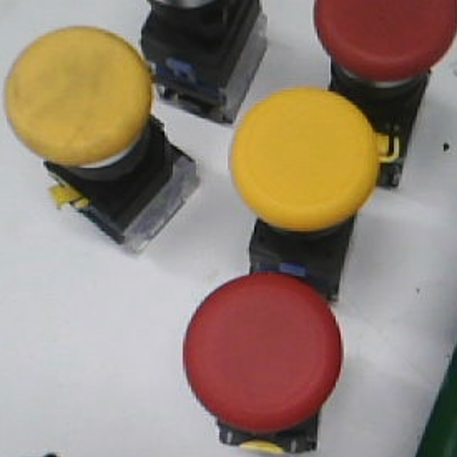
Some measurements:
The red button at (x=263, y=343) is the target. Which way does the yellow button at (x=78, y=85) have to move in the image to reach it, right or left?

right

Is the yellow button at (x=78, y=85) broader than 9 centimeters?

no

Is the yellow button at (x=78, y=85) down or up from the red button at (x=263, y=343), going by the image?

up

